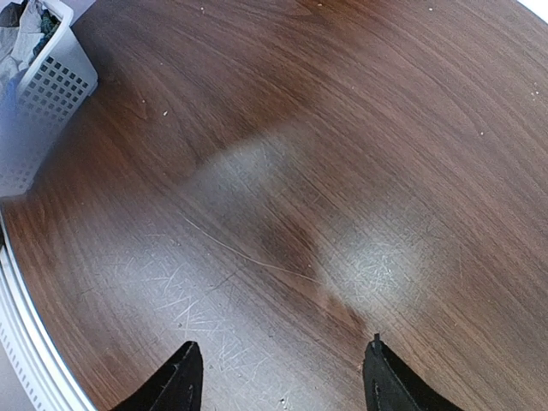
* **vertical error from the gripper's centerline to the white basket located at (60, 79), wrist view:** Up by 11.8 centimeters
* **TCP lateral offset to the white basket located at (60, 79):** Left by 24.0 centimeters
